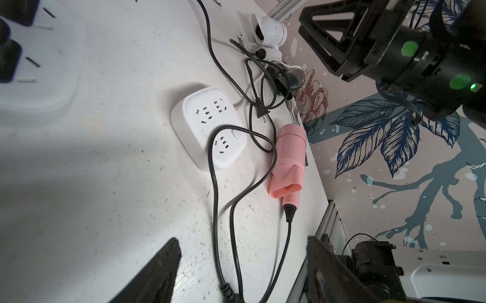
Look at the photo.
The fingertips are 11.0 cm off the table.
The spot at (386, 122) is 22.5 cm above the table.
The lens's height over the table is 18.0 cm.
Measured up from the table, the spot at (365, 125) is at 17.3 cm.
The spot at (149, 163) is 0.0 cm above the table.
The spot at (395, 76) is 22.0 cm above the table.
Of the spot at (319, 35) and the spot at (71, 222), the spot at (71, 222) is lower.
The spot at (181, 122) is 2.1 cm above the table.
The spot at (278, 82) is 2.7 cm above the table.
